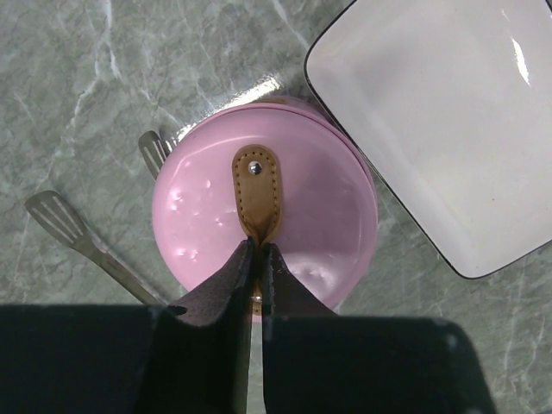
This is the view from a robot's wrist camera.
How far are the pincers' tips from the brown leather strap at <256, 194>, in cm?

2.5 cm

